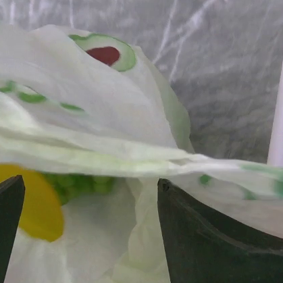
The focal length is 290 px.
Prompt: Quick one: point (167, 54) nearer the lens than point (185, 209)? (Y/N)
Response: N

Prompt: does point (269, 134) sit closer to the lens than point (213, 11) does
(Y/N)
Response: Y

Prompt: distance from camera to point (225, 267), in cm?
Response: Point (225, 267) sits 7.0 centimetres from the camera.

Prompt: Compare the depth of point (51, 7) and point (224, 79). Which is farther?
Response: Of point (51, 7) and point (224, 79), the more remote from the camera is point (51, 7).

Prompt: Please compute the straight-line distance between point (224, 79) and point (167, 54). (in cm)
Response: The estimated distance from point (167, 54) to point (224, 79) is 6.4 centimetres.

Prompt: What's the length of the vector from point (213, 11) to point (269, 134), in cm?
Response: The estimated distance from point (269, 134) to point (213, 11) is 12.9 centimetres.

